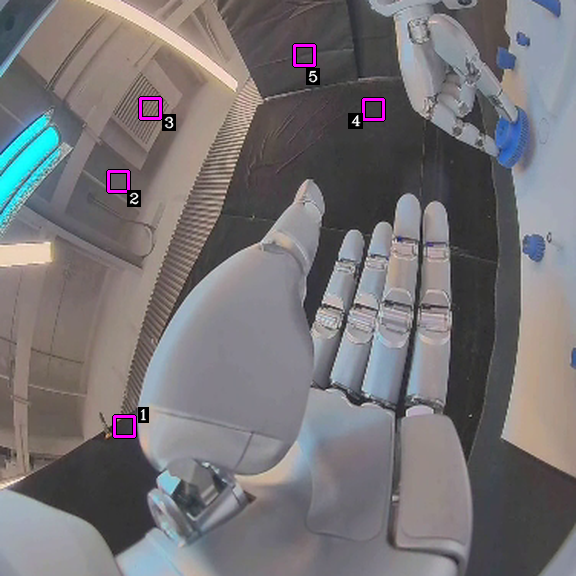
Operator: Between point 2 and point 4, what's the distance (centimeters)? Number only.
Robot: 228.8
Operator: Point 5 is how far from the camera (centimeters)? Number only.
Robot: 95.6
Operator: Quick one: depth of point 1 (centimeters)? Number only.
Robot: 65.2
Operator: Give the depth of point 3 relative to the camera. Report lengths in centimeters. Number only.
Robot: 156.7
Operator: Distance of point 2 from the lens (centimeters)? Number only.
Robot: 158.1
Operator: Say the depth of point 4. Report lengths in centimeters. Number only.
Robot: 86.4
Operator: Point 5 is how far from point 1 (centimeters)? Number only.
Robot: 182.1
